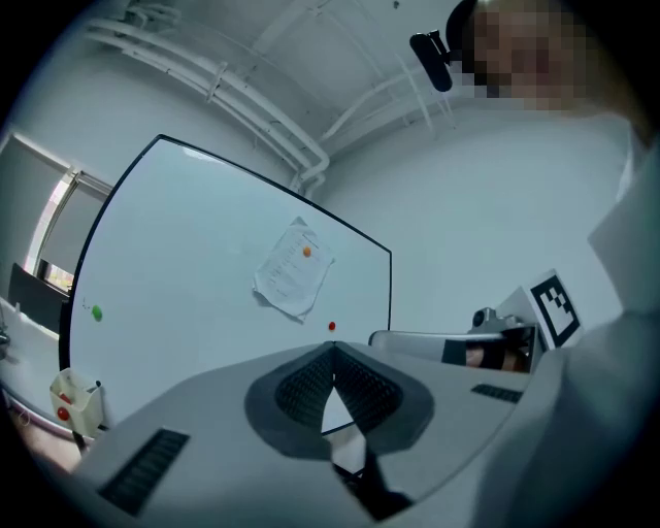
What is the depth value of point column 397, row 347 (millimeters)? Approximately 104 millimeters.
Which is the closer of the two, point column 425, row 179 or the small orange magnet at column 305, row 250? The small orange magnet at column 305, row 250 is in front.
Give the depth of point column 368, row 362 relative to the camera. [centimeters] It's about 7.7 centimeters away.
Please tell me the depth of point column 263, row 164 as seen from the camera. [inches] 54.4 inches, roughly.
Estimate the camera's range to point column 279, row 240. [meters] I'd say 0.480 meters.
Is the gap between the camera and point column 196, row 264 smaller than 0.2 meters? nope
